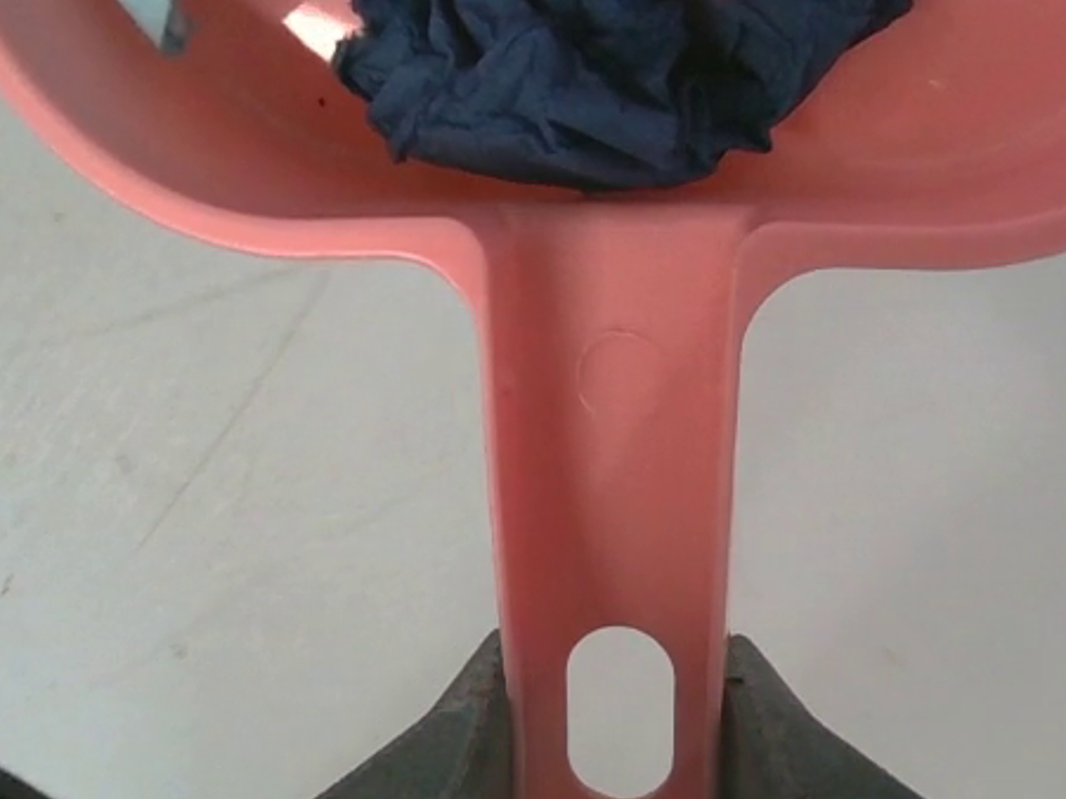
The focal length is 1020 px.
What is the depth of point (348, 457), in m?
0.32
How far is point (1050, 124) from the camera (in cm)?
10.8
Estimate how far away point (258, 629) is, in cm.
33.5
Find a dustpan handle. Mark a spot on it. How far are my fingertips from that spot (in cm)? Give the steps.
Where the fingertips would meet: pixel (624, 650), depth ≈ 14.9 cm
Dustpan handle: pixel (608, 310), depth ≈ 9.8 cm
Forward = object depth − fingertip depth = 9.8 − 14.9 = -5.1 cm
Right of the fingertips ≈ -0.1 cm
Down from the fingertips ≈ -3.8 cm
Total distance = √(forward² + right² + down²) = √((-5.1)² + (-0.1)² + (-3.8)²) = 6.4 cm
